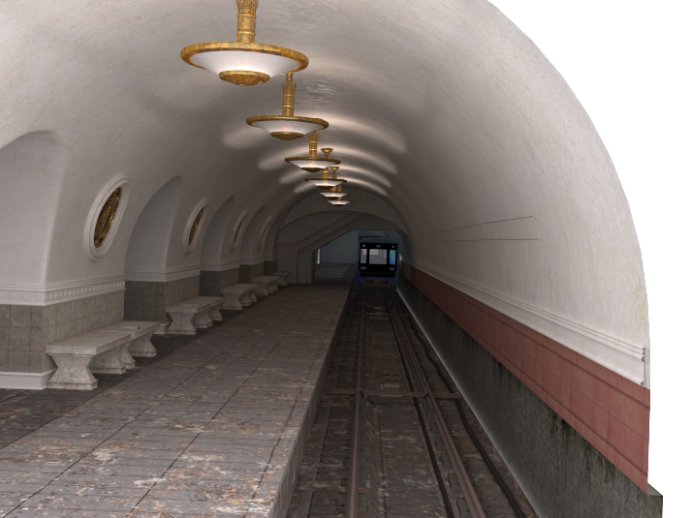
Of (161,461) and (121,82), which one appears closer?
(161,461)

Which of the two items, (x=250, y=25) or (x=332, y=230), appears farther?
(x=332, y=230)

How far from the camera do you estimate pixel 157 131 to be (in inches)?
453

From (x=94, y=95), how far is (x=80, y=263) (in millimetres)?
3132

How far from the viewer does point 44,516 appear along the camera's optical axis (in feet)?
18.4

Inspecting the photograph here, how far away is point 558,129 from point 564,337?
232 centimetres

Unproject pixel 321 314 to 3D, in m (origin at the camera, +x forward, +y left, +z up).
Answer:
(21.65, 0.61, -1.38)

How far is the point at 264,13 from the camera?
814 centimetres

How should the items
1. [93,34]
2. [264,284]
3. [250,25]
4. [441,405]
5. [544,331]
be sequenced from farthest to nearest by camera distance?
[264,284] > [441,405] > [544,331] > [93,34] > [250,25]

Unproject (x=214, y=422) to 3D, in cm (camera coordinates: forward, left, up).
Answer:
(861, 130, -163)

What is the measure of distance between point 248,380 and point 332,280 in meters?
29.3

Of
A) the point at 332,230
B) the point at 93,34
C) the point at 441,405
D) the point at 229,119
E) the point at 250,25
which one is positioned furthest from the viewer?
the point at 332,230

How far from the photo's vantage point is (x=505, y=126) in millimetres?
7865

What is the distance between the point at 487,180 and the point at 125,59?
14.8ft

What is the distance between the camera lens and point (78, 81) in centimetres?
817

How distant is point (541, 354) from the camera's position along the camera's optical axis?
8.98 m

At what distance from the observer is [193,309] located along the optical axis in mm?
16099

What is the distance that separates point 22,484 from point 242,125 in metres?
8.98

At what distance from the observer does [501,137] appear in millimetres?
8289

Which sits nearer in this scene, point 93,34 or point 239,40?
point 239,40

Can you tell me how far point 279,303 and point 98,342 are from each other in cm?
1418

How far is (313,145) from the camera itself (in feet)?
49.9

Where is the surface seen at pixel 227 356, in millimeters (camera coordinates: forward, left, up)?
(13346, 1828, -1511)
